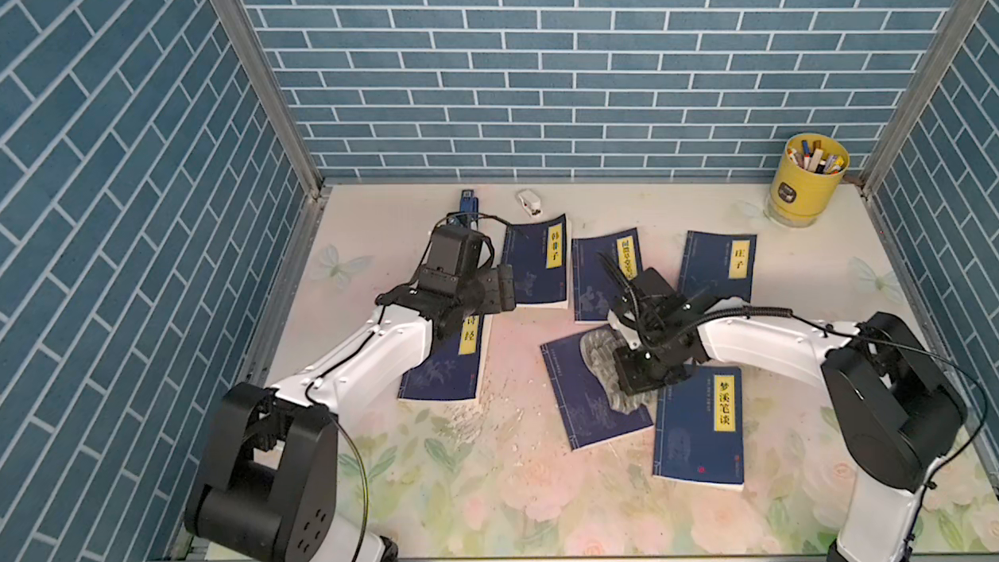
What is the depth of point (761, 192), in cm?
124.0
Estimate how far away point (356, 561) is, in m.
0.418
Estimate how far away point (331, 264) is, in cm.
110.2
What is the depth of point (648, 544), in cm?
79.7
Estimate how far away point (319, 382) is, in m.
0.488
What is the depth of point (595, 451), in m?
0.878
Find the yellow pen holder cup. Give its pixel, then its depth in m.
(804, 187), 1.087 m
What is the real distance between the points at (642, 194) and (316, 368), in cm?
82.2
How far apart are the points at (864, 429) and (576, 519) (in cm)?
46.3
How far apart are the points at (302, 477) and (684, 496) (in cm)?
57.8
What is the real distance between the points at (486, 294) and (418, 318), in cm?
21.2
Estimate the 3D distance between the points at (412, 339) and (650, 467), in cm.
45.1
